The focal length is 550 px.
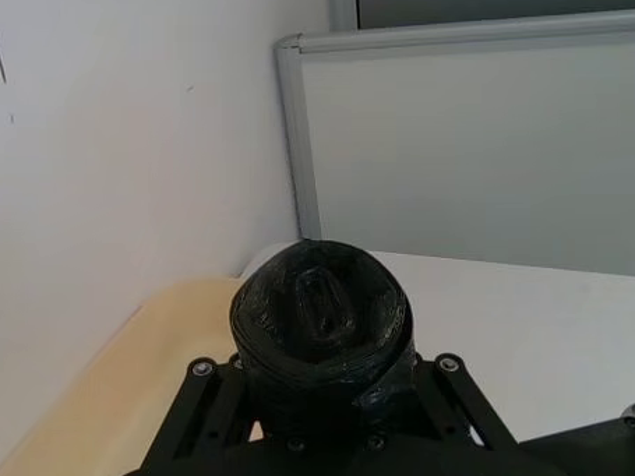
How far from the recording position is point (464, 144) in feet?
2.722

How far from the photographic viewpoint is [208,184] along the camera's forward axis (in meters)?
0.659

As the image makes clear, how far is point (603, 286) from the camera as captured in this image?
68.8cm

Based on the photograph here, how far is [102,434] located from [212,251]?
269 millimetres

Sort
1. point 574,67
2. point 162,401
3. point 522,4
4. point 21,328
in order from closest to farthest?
point 21,328 → point 162,401 → point 574,67 → point 522,4

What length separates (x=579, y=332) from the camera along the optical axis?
621mm

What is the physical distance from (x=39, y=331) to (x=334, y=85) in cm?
56.4

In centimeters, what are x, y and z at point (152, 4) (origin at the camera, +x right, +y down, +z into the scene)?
(-15.8, -22.4, 53.2)

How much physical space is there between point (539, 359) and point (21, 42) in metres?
0.567

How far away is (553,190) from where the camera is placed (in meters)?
0.829

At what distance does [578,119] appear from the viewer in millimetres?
773

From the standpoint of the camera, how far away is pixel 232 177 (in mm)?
717

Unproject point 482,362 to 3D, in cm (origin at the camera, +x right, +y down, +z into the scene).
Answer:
(18.0, 13.6, 59.9)

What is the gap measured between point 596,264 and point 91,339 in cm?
74.9

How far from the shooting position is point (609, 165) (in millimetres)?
790

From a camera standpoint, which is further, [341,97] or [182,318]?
[341,97]

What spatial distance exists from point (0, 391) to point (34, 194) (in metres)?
0.148

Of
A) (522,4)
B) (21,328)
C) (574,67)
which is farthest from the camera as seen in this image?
(522,4)

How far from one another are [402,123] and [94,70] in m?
0.490

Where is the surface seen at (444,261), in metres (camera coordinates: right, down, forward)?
(0.172, 0.033, 0.749)

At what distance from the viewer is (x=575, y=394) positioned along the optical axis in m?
0.548

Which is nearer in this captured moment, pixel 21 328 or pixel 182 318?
pixel 21 328

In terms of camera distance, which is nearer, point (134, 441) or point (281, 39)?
point (134, 441)
